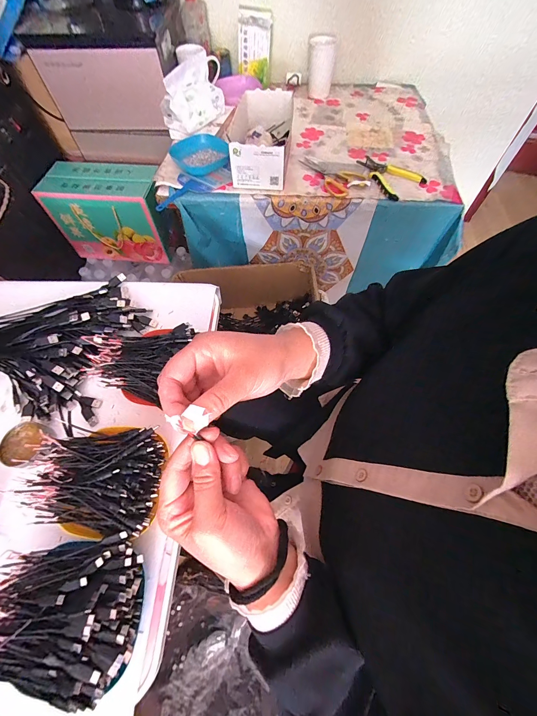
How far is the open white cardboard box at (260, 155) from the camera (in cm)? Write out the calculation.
Opposite edges: (265, 89), (251, 191)
Real size parallel to the image plane ~ 25.0 cm
Size in the image = sqrt((265 - 251)**2 + (191 - 89)**2) = 103 px
Focal length ~ 290 px
Depth = focal length * real size / size in the image = 290 * 25.0 / 103 = 70.4 cm
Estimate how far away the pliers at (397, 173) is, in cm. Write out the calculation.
Opposite edges: (356, 160), (426, 184)
Real size parallel to the image plane ~ 18.1 cm
Size in the image = sqrt((426 - 356)**2 + (184 - 160)**2) = 74 px
Depth = focal length * real size / size in the image = 290 * 18.1 / 74 = 70.9 cm
